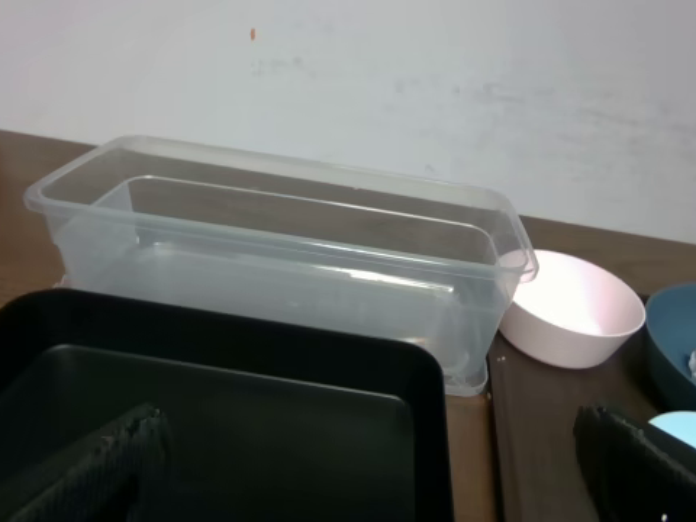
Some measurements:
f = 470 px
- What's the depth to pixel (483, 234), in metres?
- 0.386 m
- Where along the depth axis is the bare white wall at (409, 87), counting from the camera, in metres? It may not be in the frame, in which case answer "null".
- 0.554 m
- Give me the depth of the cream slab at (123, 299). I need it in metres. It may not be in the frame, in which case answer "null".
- null
